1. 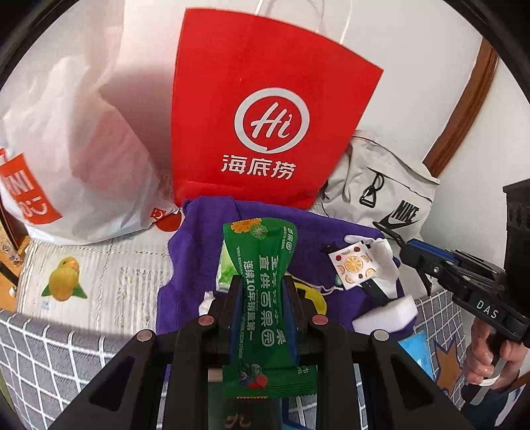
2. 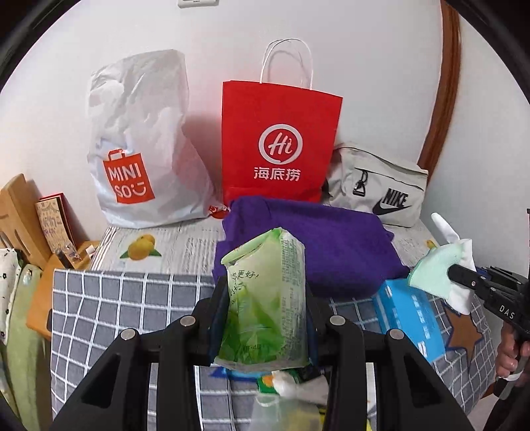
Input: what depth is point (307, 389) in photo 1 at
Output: 84 millimeters
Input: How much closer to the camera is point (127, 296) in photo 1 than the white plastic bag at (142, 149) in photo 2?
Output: 56 millimeters
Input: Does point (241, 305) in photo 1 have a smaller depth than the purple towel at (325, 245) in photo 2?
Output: Yes
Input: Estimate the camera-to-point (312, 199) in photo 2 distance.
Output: 462 millimeters
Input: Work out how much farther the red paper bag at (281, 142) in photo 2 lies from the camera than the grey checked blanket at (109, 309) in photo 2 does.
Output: 131 millimeters
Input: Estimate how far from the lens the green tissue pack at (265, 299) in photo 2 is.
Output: 93 millimeters
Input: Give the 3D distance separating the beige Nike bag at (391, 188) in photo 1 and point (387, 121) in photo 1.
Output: 198 millimeters
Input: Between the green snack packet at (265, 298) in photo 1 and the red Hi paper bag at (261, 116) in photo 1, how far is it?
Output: 183 millimeters
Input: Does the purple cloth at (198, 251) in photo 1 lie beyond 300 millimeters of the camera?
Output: No
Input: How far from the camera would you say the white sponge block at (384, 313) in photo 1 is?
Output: 194 millimeters
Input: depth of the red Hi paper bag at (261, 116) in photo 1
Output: 197 millimeters
